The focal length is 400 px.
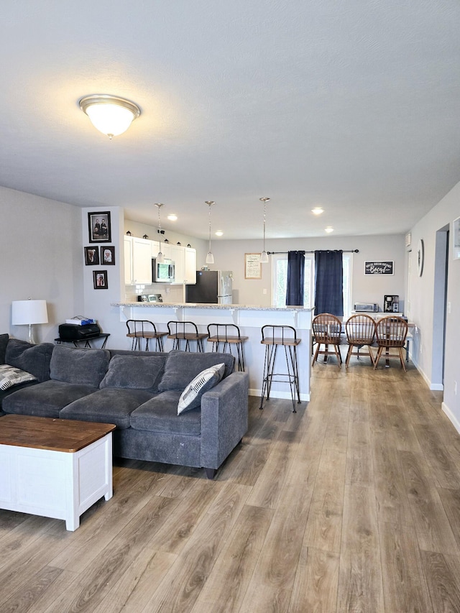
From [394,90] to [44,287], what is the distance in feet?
14.5

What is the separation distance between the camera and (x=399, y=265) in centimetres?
859

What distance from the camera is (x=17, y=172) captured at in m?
3.82

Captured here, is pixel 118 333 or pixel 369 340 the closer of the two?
pixel 118 333

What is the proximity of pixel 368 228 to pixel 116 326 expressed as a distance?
498cm

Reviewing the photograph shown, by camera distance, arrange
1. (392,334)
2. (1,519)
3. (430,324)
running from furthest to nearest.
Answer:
(392,334) > (430,324) > (1,519)

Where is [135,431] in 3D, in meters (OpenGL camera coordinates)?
(-0.73, -0.97, -3.09)

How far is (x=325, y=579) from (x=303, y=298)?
25.0 feet

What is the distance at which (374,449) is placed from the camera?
346cm

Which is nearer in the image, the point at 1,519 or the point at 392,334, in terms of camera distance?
the point at 1,519

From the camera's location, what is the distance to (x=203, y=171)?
3.73 meters

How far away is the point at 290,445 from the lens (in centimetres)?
356

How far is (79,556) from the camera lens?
210 centimetres

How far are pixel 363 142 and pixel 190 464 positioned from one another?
2.70 meters

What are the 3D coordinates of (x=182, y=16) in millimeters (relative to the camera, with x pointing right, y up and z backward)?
(-181, 1118, -1539)

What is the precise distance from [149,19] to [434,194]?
161 inches

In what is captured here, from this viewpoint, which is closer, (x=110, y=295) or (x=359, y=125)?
(x=359, y=125)

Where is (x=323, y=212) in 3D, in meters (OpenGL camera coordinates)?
(1.37, 1.37, -5.83)

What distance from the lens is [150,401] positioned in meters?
3.27

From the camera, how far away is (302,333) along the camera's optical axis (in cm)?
495

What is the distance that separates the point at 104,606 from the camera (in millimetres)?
1771

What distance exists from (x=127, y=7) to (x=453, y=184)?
3770mm

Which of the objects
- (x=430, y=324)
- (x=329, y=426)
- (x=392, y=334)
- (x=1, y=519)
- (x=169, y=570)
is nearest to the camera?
(x=169, y=570)
